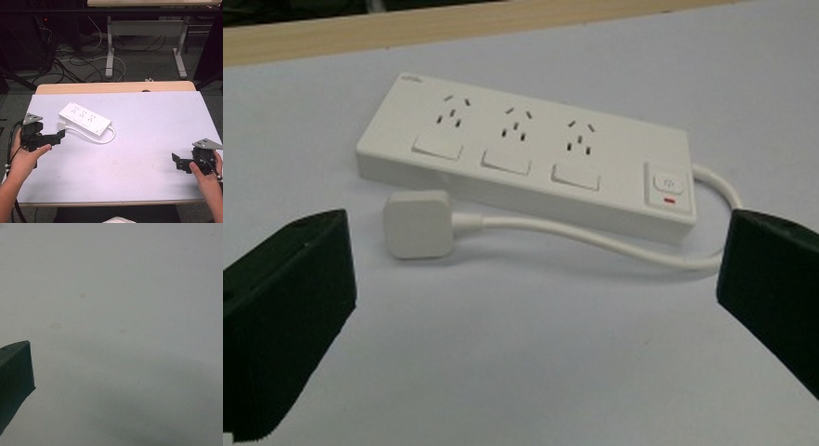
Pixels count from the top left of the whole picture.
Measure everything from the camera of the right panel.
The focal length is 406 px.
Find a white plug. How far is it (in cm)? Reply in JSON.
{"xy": [417, 223], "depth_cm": 21.7}
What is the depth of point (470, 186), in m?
0.252
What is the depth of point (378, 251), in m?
0.234
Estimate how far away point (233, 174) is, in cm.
25.6
